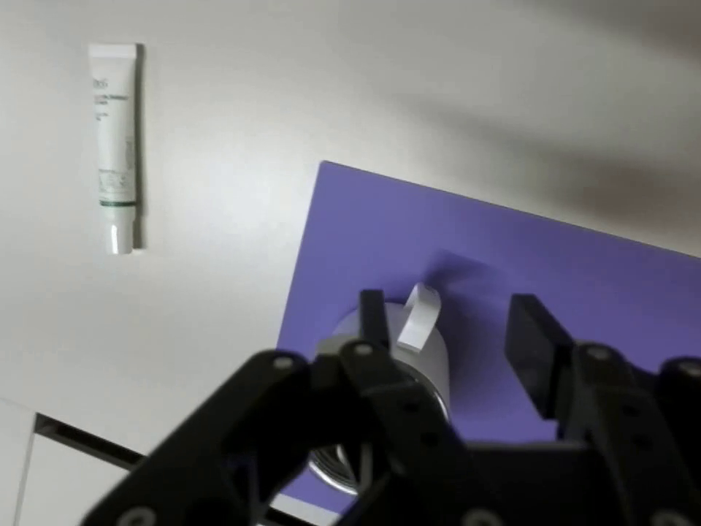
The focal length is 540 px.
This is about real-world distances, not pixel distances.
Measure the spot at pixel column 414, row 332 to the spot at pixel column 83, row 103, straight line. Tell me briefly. ~276mm
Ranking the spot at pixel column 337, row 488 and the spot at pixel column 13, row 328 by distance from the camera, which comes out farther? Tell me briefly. the spot at pixel column 13, row 328
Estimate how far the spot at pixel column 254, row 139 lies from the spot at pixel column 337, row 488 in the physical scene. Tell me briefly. It comes to 223mm.
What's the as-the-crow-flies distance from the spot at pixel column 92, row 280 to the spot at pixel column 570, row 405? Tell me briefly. It's about 376mm.
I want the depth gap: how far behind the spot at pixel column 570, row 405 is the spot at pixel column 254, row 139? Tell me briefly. Roughly 237mm farther from the camera.
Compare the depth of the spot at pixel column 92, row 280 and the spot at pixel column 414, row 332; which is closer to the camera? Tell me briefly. Going with the spot at pixel column 414, row 332.
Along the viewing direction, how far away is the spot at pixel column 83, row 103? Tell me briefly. Somewhere near 371mm.
